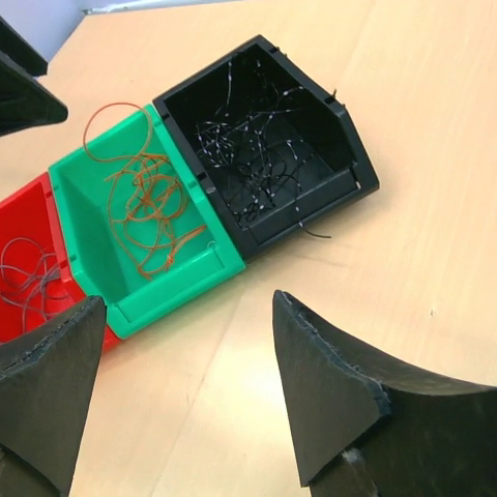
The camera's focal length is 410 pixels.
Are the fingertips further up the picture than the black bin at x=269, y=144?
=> No.
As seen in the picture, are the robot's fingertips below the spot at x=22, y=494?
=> No.
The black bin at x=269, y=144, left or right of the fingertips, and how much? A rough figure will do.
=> 7 cm right to line up with the black bin.
